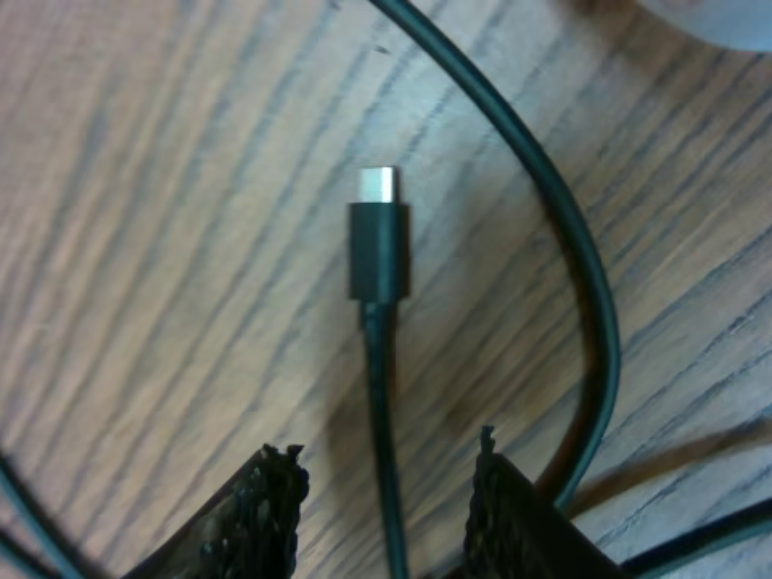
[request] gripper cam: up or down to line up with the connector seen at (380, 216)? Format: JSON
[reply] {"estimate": "up"}
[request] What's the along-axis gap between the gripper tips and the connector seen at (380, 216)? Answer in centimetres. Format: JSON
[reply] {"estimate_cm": 3.0}
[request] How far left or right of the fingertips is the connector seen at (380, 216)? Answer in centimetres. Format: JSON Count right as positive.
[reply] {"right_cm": -0.2}
